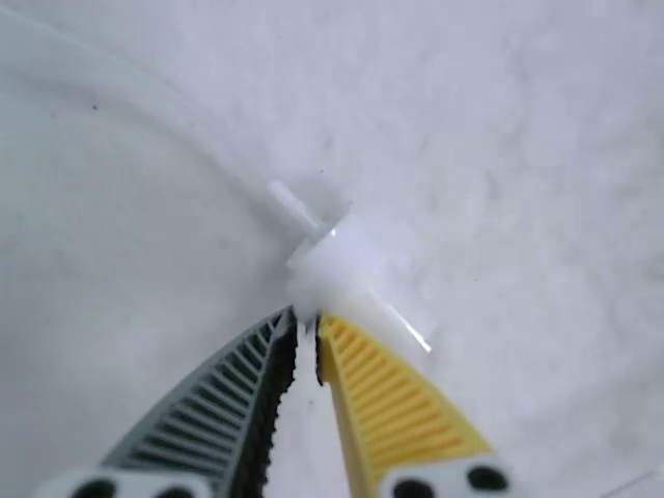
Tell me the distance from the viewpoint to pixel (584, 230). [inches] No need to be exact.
Roughly 5 inches from the viewpoint.
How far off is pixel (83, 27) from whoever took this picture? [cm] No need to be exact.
That's 13 centimeters.
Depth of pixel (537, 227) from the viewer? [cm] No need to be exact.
That's 13 centimeters.
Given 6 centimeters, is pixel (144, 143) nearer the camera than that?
no
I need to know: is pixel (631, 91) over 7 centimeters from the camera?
yes
